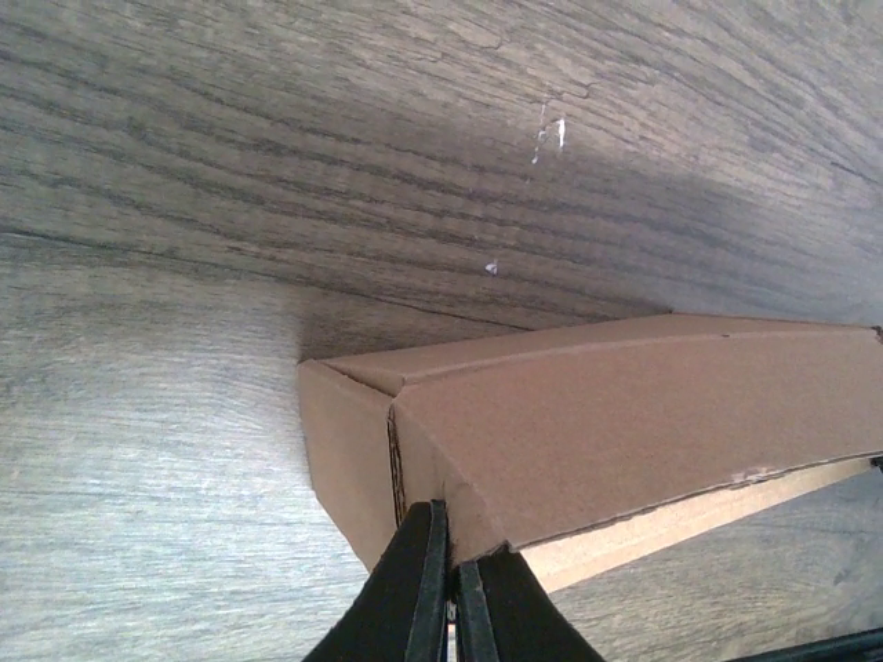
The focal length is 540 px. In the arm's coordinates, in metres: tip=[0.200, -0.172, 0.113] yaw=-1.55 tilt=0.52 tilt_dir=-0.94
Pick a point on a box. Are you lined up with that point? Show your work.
Box: at (589, 447)
Where the gripper would land: (406, 486)
Offset right in the picture: about 0.021 m
Offset up in the picture: about 0.016 m
Picture right, in the arm's axes = (cos(yaw), sin(yaw)) = (cos(-1.55), sin(-1.55)) = (0.021, -1.000)
Picture up, in the arm's axes = (-sin(yaw), cos(yaw)) = (1.000, 0.021)
Move = offset right * picture right + offset up * picture up = 0.021 * (0.021, -1.000) + 0.016 * (1.000, 0.021) = (0.016, -0.021) m
Goal = tip + move = (0.200, -0.172) + (0.016, -0.021) = (0.216, -0.193) m
Distance to move = sqrt(0.016^2 + (-0.021)^2) = 0.026 m
Lined up (within 0.02 m)? 0.026 >= 0.02, so no
